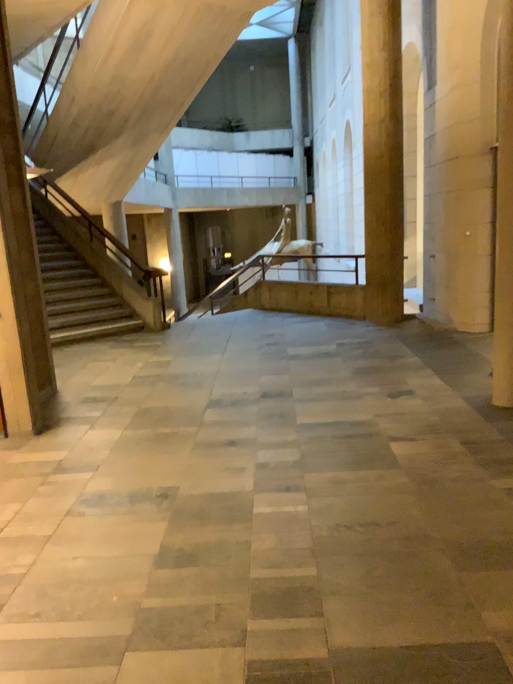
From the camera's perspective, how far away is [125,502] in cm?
323

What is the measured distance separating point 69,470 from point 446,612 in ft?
8.06

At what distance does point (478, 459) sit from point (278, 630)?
1.89 m

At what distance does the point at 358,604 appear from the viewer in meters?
2.29

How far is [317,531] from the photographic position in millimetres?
2822

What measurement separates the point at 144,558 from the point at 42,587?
1.48 ft

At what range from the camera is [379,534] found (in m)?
2.76

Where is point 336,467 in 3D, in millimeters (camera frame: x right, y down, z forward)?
(500, 818, 3508)

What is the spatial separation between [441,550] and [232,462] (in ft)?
4.83

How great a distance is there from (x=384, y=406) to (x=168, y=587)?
8.28ft

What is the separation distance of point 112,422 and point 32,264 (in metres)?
1.38

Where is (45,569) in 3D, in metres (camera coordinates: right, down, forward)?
(-0.98, 1.09, 2.65)

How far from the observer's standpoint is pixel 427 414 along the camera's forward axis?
428 centimetres

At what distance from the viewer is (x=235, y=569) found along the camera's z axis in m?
2.56

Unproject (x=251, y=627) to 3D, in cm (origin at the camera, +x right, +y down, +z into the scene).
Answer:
(-2, 112, 219)

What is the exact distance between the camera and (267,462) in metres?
3.65

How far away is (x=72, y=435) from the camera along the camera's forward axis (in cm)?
429

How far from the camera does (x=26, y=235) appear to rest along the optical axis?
4387mm
